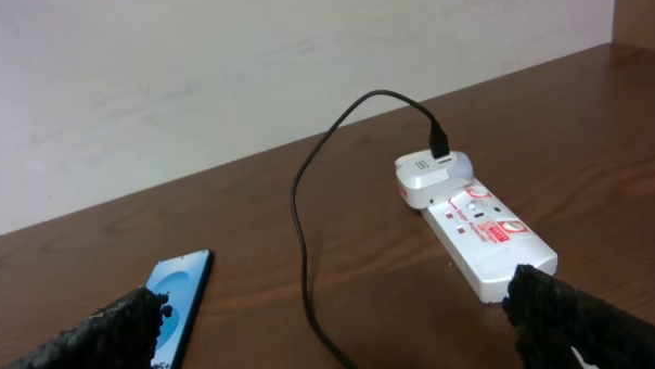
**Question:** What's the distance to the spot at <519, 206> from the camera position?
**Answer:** About 345 millimeters

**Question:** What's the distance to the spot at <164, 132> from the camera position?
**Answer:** About 587 millimeters

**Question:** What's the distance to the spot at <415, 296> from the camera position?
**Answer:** About 291 millimeters

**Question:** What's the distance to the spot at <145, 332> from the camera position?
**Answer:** About 89 millimeters

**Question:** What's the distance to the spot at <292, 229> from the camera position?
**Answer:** About 415 millimeters

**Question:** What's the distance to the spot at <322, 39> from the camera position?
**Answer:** About 553 millimeters

